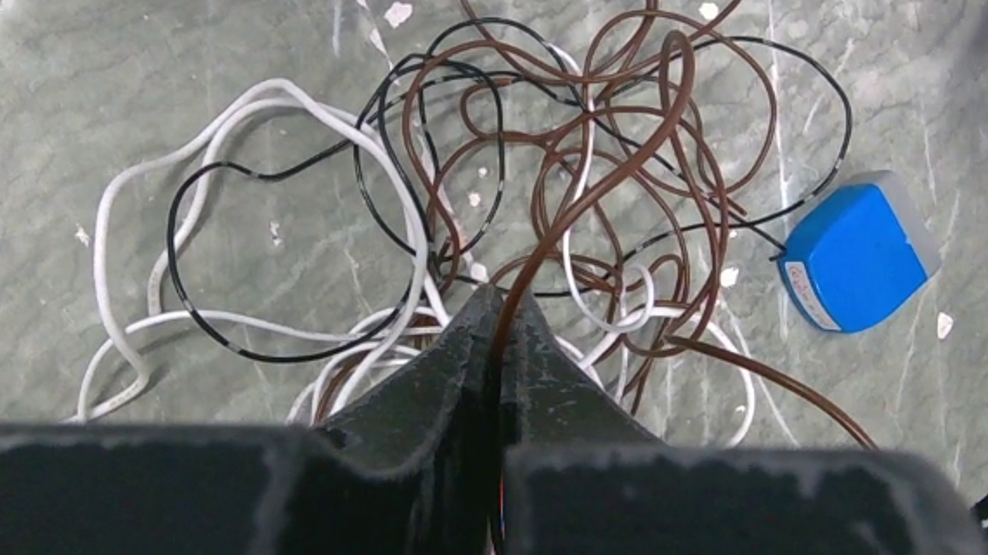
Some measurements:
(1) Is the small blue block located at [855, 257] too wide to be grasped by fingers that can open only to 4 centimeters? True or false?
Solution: true
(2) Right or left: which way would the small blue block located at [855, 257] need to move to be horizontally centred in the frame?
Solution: left
